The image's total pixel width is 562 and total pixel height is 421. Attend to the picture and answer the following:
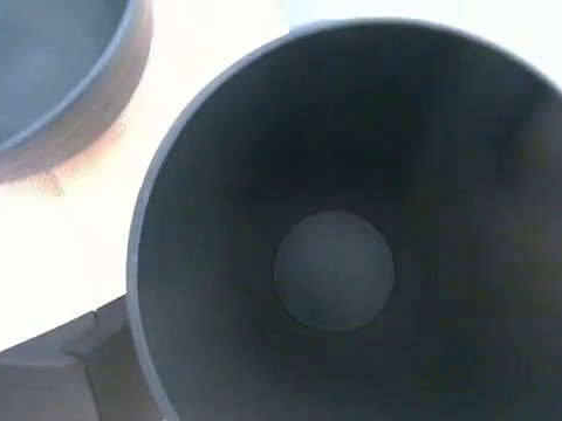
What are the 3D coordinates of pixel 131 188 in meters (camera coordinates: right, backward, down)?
(-0.071, -0.187, -0.010)

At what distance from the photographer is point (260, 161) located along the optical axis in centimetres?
9.6

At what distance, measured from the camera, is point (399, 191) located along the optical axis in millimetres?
123

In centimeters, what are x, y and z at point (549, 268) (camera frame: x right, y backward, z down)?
(5.6, -7.5, 1.2)

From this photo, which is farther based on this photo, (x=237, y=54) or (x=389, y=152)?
(x=237, y=54)

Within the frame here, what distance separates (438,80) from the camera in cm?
7.4

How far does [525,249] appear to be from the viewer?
0.267ft

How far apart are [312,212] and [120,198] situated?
0.094 metres

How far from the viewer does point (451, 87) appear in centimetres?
7.4

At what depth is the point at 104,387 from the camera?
67 millimetres

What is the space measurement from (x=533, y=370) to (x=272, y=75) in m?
0.078

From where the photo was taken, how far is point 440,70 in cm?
7.2

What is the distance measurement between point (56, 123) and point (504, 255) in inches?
5.08

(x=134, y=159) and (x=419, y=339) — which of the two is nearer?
(x=419, y=339)

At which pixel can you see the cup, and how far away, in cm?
[390, 235], 15.1 cm

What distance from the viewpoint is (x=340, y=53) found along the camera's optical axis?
0.069 meters

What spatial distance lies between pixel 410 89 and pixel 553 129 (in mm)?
28

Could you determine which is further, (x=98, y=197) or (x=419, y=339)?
(x=98, y=197)
